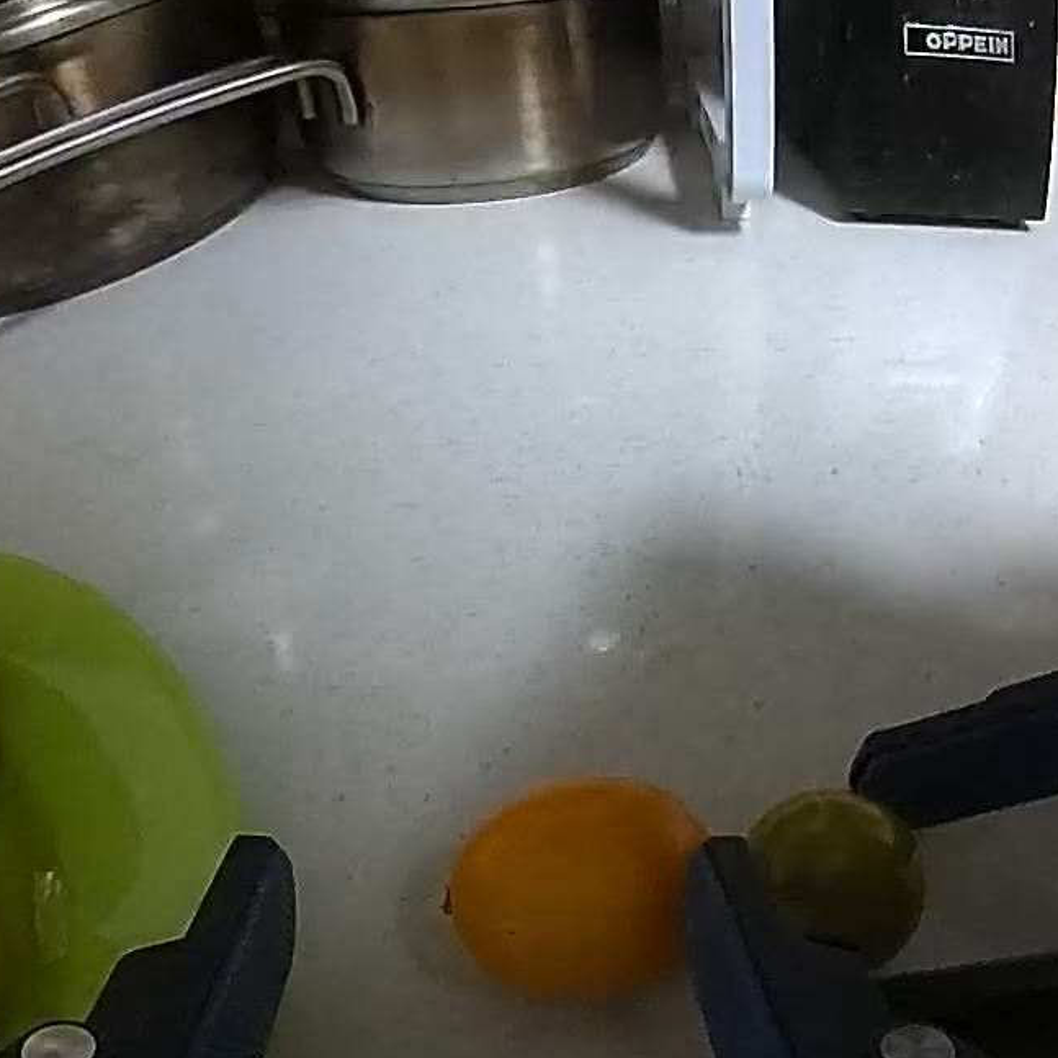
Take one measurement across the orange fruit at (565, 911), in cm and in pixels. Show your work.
True span ≈ 3.0 cm
Edge pixels: (548, 996), (593, 780)
Span in the image = √((593 − 548)² + (996 − 780)²) = 221 px
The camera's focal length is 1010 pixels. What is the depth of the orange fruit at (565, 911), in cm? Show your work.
Depth = focal length × true span / span in the image = 1010 × 3.0 / 221 = 13.7 cm
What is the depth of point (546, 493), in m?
0.230
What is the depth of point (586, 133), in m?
0.351
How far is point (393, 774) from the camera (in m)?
0.177
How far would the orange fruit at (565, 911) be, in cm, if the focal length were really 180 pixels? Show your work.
Depth = focal length × true span / span in the image = 180 × 3.0 / 221 = 2.4 cm
